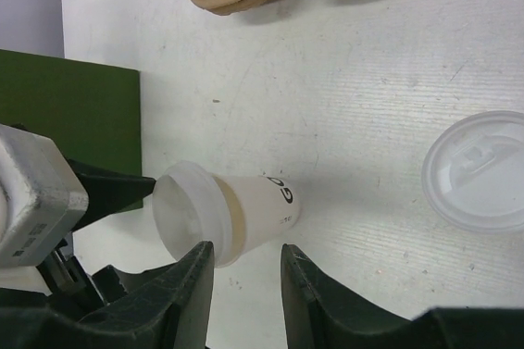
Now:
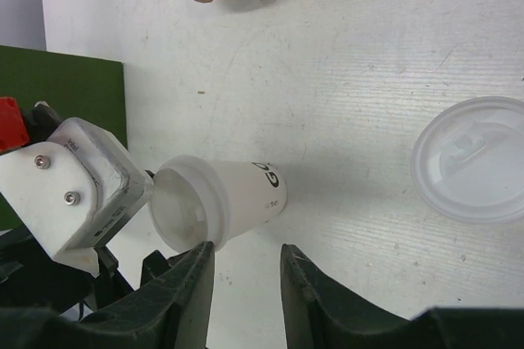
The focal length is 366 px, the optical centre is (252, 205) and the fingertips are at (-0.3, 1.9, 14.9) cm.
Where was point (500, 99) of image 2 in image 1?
[509, 113]
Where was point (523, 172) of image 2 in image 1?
out of view
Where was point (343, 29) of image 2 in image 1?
[357, 43]
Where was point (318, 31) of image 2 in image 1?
[332, 44]
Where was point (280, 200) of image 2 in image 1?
[293, 215]
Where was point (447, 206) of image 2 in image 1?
[457, 216]
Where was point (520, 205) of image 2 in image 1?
out of view
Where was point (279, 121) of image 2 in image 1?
[292, 131]
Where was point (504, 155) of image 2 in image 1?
[512, 168]
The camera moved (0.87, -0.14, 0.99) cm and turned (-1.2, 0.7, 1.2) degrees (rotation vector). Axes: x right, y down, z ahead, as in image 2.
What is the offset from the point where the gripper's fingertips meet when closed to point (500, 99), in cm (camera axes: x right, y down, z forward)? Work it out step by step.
Match in image 1: (509, 113)
Lens distortion: small
Without the rotation = (509, 113) rotated by (1.2, -0.7, -1.2) degrees = (502, 100)
Shift in x = 502 - 500 = 2 px, too small to triangulate
Depth ~ 25.0 cm
Right of the camera ~ 17.2 cm
Down from the camera ~ -7.3 cm
Offset = (right, down, depth) - fingertips = (17.2, -7.3, 25.0) - (-0.3, 1.9, 14.9) = (17.5, -9.2, 10.1) cm
Between the fingers? no
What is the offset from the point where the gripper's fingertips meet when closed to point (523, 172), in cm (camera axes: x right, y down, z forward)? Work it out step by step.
Match in image 1: out of view, so can't triangulate
Depth ~ 25.4 cm
Right of the camera ~ 19.1 cm
Down from the camera ~ -2.3 cm
Offset = (right, down, depth) - fingertips = (19.1, -2.3, 25.4) - (-0.3, 1.9, 14.9) = (19.4, -4.2, 10.5) cm
Between the fingers? no
